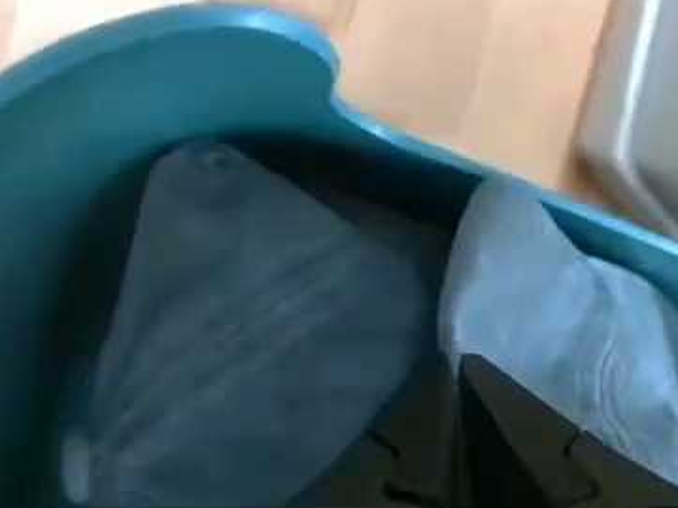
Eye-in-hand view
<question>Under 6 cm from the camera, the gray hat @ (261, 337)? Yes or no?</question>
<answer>no</answer>
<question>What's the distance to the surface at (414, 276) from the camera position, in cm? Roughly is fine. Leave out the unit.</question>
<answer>12</answer>
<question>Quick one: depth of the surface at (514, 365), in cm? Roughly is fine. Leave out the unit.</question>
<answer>12</answer>
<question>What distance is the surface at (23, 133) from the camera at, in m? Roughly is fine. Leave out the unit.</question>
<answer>0.09</answer>
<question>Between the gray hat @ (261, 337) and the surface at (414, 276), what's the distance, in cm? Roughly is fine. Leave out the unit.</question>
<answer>3</answer>
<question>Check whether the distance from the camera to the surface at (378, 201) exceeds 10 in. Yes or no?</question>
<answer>no</answer>
